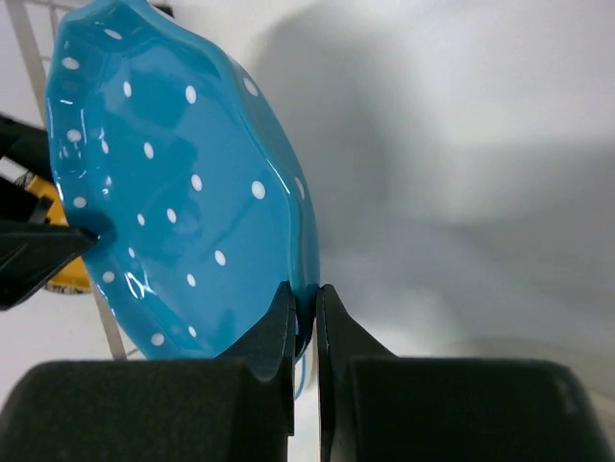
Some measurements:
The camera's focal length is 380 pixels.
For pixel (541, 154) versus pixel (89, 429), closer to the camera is pixel (89, 429).
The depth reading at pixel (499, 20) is 12.3 cm.
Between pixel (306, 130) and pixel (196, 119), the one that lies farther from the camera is pixel (306, 130).
